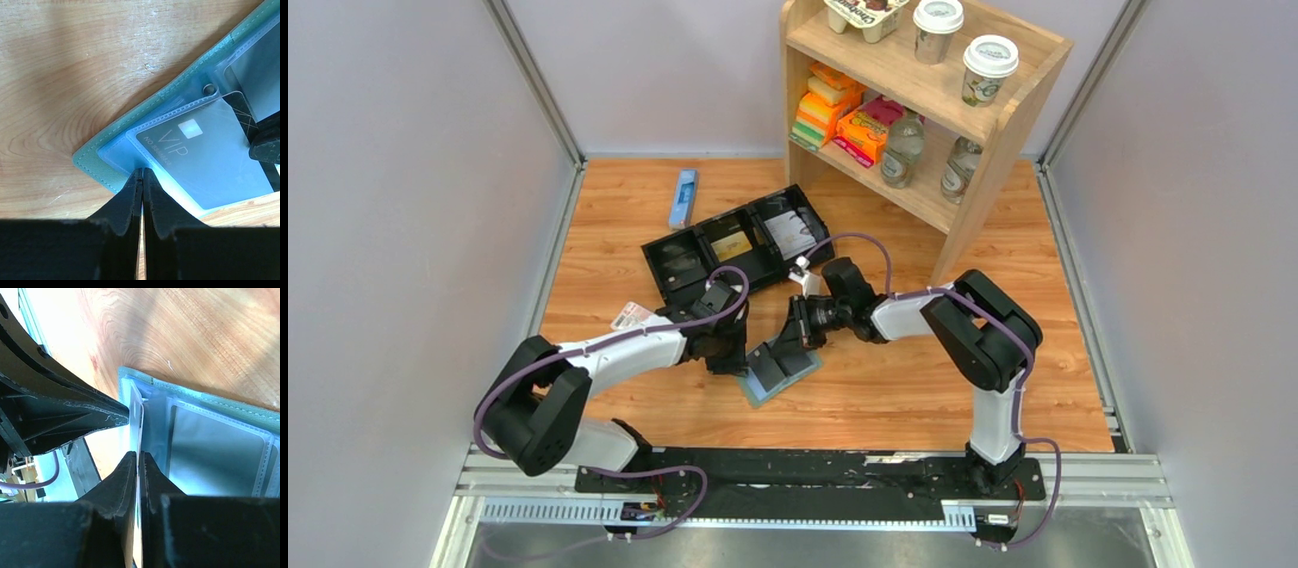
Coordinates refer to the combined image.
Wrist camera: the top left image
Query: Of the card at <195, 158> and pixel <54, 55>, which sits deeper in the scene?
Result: The card at <195, 158> is further.
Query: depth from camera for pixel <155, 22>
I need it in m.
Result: Roughly 0.11 m.
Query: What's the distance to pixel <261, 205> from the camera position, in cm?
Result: Pixel <261, 205> sits about 22 cm away.
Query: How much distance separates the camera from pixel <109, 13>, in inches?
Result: About 4 in.
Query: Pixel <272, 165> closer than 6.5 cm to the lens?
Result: no
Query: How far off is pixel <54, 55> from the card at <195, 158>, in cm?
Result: About 8 cm.
